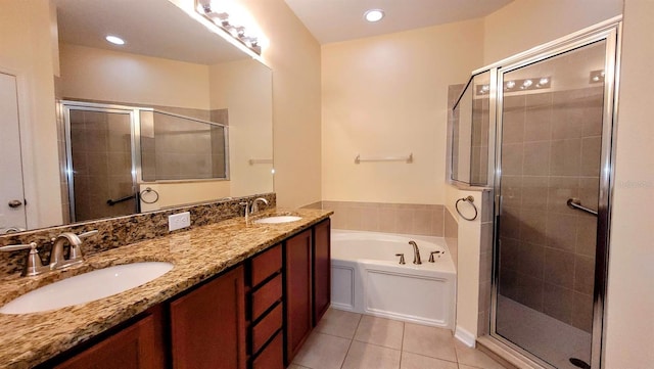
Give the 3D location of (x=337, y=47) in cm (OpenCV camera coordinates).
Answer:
(12, -156, 294)

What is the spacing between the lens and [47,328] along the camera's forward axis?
1.72ft

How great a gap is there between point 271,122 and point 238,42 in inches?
23.9

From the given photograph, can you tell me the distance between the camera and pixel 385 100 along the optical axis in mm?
2814

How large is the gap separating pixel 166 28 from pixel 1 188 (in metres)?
0.99

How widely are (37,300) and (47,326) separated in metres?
0.31

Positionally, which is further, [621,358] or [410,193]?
[410,193]

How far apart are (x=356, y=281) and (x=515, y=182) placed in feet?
4.94

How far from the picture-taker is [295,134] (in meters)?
2.51

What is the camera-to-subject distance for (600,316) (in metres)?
1.31

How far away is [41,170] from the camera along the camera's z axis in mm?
888

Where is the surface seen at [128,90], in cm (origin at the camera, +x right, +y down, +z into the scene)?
(-91, -43, 117)

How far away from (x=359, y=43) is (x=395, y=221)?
202 cm

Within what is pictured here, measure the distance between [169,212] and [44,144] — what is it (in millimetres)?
538

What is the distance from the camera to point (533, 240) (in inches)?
83.2

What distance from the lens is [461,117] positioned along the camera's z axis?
8.08ft

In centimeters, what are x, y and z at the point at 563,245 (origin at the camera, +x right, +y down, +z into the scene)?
(181, 47, 197)

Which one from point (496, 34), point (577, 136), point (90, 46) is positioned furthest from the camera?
point (496, 34)

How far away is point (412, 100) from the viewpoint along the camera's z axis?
2.73 metres

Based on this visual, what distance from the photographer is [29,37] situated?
85 centimetres

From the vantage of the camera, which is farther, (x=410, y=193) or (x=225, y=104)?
(x=410, y=193)

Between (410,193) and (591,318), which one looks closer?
(591,318)

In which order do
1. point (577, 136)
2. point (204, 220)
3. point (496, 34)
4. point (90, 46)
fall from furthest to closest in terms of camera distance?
point (496, 34) → point (577, 136) → point (204, 220) → point (90, 46)
